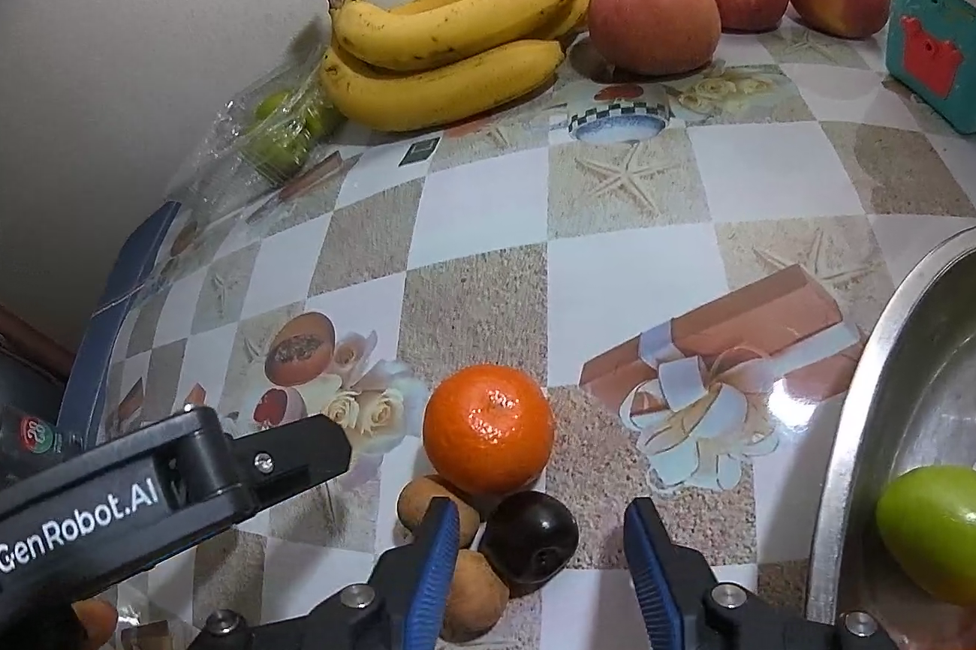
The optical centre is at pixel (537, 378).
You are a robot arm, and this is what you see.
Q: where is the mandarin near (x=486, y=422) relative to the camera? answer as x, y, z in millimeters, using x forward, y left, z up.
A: 128, 14, -9
